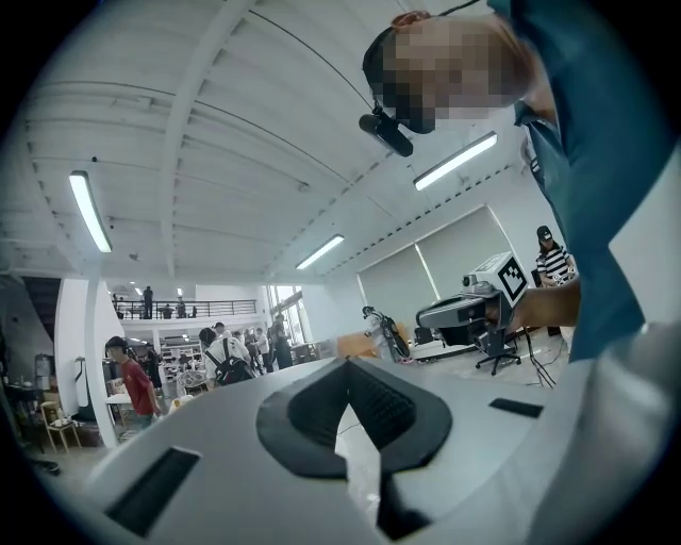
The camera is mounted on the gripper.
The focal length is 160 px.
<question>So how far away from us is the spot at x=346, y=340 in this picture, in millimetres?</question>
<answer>4169</answer>
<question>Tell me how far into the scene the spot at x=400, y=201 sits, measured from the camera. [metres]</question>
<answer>2.468</answer>
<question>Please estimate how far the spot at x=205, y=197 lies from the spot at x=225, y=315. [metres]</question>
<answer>7.030</answer>
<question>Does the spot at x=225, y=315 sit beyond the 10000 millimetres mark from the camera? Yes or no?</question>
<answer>no</answer>
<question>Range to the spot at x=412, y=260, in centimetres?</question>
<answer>345.3</answer>
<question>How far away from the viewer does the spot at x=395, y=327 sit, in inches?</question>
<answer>114.0</answer>
